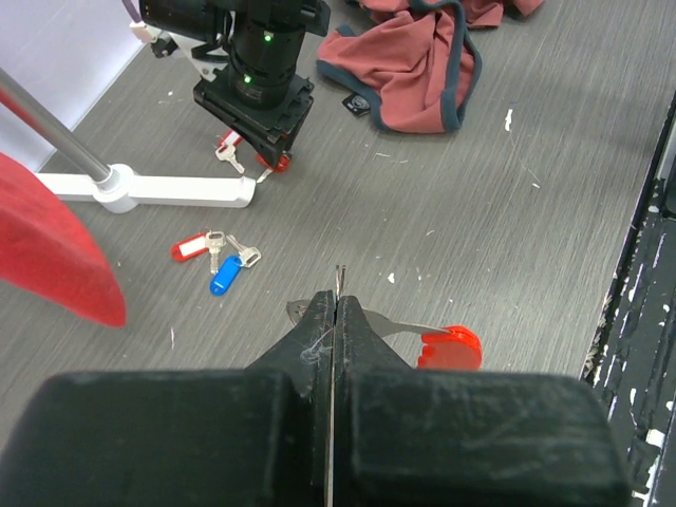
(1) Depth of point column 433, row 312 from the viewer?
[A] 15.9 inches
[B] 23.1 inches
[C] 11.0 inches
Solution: [A]
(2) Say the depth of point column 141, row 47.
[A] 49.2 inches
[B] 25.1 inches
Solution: [B]
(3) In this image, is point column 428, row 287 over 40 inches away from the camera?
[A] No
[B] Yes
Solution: [A]
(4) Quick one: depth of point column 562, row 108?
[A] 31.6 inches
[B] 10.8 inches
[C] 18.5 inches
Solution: [C]
